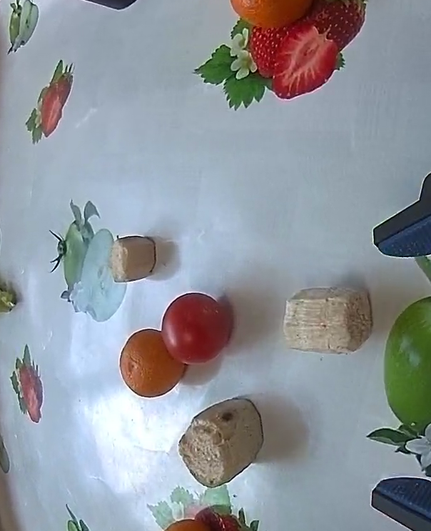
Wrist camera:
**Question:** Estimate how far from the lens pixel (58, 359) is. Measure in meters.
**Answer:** Close to 0.34 m.

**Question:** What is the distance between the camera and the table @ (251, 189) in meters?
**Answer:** The camera is 0.20 m from the table @ (251, 189).

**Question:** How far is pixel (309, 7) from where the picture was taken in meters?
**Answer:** Roughly 0.18 m.

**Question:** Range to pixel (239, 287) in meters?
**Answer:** I'd estimate 0.21 m.

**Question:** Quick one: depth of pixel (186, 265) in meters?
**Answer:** 0.23 m, roughly.

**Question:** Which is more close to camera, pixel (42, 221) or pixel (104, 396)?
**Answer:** Pixel (104, 396) is closer.

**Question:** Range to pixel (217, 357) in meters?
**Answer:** I'd estimate 0.21 m.

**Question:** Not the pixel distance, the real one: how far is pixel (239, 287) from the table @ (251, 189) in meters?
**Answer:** Close to 0.05 m.

